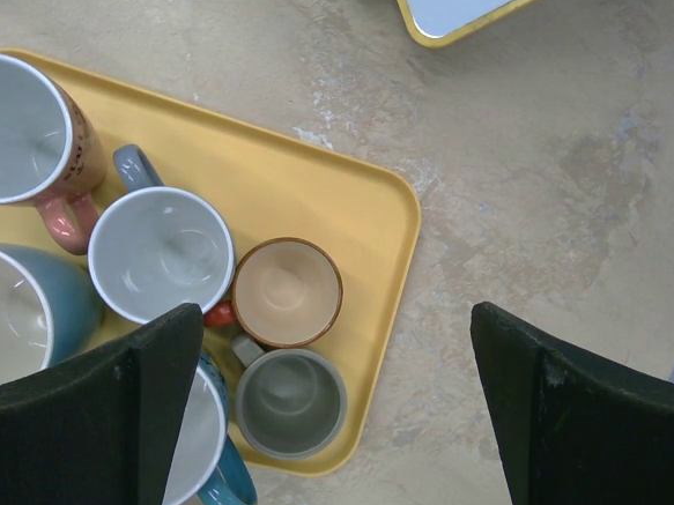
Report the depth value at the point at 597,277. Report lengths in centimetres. 36.0 cm
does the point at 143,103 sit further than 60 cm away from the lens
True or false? False
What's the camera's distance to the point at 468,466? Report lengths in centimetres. 34.4 cm
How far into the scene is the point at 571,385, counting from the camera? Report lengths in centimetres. 8.5 cm
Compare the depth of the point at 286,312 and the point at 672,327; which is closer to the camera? The point at 286,312
